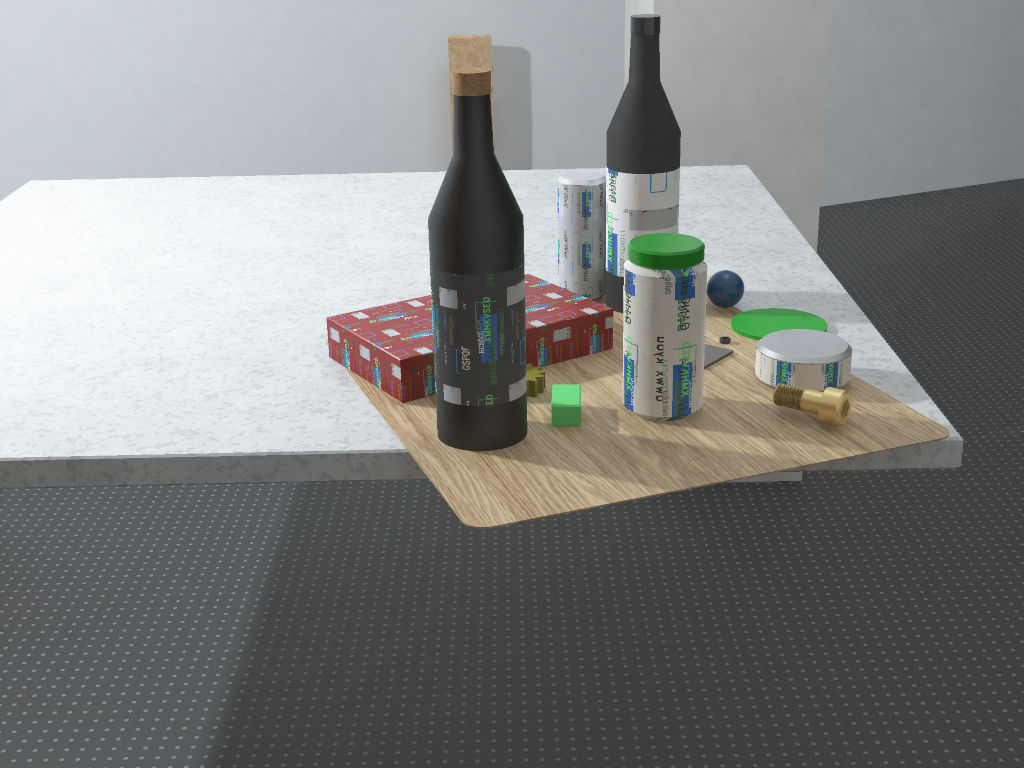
Which is more close to camera, the block at 566,405 or the point at 68,302?
=> The block at 566,405
Which is more close to camera, the coaster at 774,321 or the can at 803,359?
=> The can
Which is more close to camera, the point at 787,312 or the bolt at 816,402?
=> The bolt at 816,402
Which is more close to camera, the point at 772,371 or the point at 319,12?
=> The point at 772,371
Which is more close to camera, the point at 702,317 or the point at 610,175?
=> The point at 702,317
depth of the point at 37,352
=> 4.4 ft
The can at 803,359 from the coaster at 774,321, distance?
=> 0.6 ft
